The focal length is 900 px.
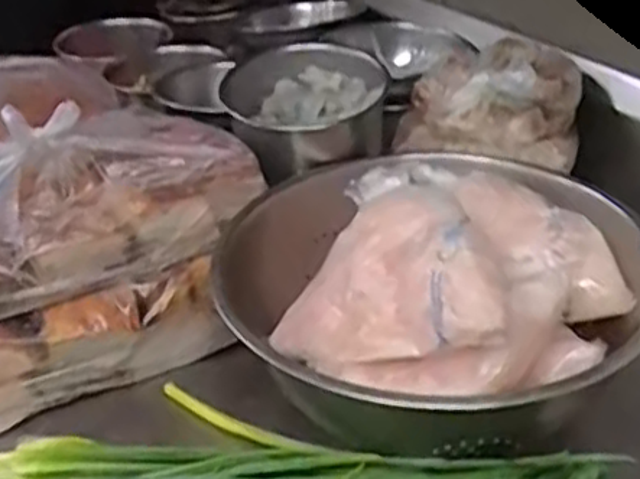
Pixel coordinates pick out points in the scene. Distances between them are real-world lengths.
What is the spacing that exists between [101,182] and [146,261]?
0.092 m

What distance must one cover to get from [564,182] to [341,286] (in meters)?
0.198

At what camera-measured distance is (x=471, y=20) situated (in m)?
1.122

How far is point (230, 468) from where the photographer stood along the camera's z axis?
0.608 metres

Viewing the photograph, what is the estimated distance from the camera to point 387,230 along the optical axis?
2.149 feet

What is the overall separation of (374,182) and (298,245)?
0.265 ft

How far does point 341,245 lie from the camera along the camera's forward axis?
0.704m

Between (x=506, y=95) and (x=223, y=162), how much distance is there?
0.274 metres

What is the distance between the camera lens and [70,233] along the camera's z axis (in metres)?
0.680

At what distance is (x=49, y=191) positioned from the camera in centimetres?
72.9

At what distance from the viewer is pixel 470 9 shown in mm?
1117

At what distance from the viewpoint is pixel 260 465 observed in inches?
23.81

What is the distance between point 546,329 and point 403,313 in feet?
0.327

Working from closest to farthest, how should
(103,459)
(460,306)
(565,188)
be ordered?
1. (460,306)
2. (103,459)
3. (565,188)

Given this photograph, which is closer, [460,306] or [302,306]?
[460,306]

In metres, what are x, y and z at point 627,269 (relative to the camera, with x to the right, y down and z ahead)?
(0.236, 0.023, 0.686)

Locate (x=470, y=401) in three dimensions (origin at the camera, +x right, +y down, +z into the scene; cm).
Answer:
(9.0, 9.7, 53.6)

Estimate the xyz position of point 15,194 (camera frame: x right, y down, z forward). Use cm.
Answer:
(-23.8, -3.5, 71.0)

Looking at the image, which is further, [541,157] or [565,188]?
[541,157]

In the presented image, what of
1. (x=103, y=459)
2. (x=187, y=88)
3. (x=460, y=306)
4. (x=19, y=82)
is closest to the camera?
(x=460, y=306)

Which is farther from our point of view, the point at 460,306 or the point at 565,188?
the point at 565,188

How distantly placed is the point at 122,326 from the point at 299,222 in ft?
0.534

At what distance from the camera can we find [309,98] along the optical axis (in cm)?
88.0
